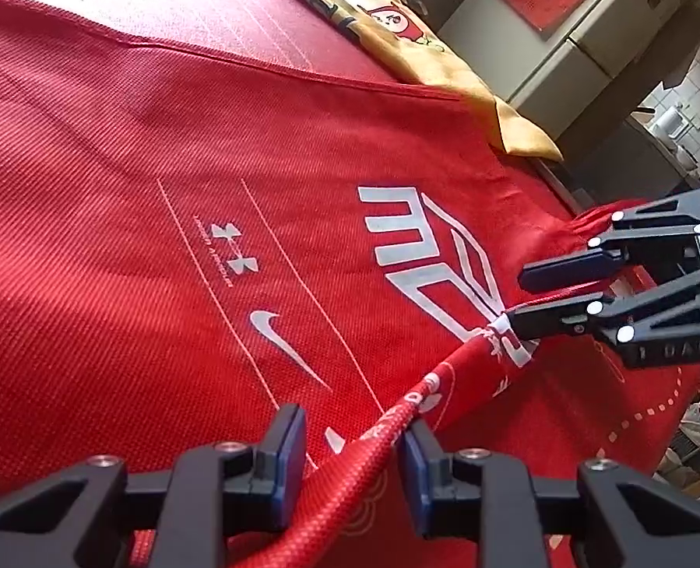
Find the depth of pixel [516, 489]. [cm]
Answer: 8.9
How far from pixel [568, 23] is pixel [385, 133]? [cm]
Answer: 176.4
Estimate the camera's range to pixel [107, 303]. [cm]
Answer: 14.6
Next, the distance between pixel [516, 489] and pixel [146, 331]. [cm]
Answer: 10.5
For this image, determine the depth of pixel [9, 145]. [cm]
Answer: 15.0
